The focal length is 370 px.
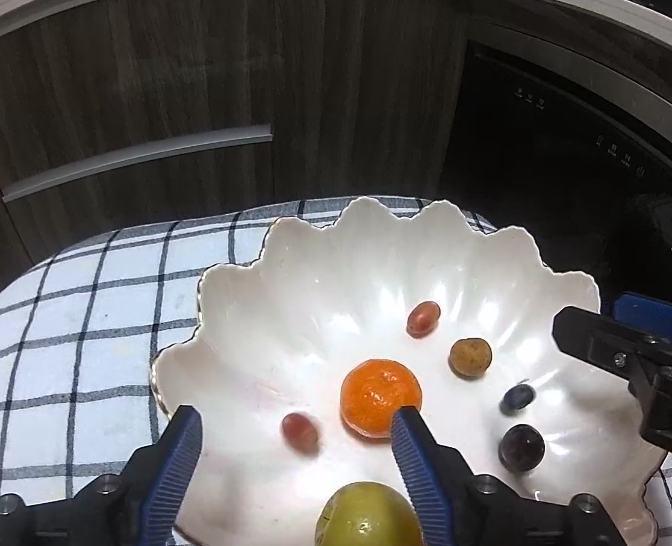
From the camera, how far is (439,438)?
7.76 inches

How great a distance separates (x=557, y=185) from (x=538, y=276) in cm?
40.9

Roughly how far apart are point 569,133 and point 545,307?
424mm

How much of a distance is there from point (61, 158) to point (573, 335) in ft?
2.603

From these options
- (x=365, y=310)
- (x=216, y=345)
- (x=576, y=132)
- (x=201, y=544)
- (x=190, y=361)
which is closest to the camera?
(x=201, y=544)

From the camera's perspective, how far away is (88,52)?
450 millimetres

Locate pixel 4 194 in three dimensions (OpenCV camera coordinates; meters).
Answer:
(-0.670, -0.194, 0.523)

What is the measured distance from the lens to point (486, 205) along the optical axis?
74.1cm

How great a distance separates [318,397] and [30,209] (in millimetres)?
750

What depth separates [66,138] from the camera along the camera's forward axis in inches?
20.93

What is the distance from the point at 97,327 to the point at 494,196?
725mm

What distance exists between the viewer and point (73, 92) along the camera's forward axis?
1.589 feet

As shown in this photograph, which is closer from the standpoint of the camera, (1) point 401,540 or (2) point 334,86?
(1) point 401,540

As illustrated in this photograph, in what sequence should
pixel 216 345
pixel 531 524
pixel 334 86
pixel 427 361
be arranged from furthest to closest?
pixel 334 86 → pixel 427 361 → pixel 216 345 → pixel 531 524

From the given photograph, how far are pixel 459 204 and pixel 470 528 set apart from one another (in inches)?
33.14

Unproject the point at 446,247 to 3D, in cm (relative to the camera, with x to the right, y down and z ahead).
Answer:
(8.3, -2.1, 26.9)

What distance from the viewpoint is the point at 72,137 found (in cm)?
53.7

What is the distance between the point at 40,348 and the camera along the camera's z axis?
213mm

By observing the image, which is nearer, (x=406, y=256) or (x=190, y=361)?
(x=190, y=361)

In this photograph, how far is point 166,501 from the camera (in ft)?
0.223

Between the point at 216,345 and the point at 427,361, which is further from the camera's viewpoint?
the point at 427,361

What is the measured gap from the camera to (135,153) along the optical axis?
2.031ft

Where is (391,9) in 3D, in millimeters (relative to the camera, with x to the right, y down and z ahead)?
(125, -527, 594)
